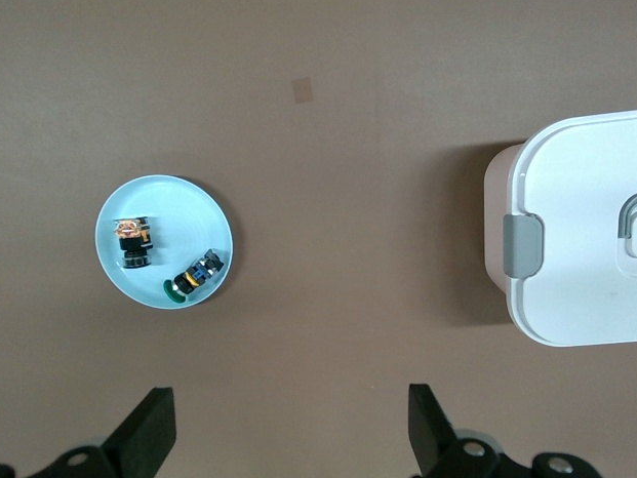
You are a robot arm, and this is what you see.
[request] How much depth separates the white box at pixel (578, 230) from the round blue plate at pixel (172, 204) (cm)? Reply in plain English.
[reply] The additional distance from the camera to the round blue plate at pixel (172, 204), beyond the white box at pixel (578, 230), is 14.7 centimeters.
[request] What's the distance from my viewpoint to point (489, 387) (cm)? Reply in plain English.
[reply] Looking through the camera, point (489, 387) is about 59.4 centimeters away.
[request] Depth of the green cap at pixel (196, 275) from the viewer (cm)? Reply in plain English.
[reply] The green cap at pixel (196, 275) sits 52.3 centimeters from the camera.
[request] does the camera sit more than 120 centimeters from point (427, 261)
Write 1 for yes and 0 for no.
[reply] 0
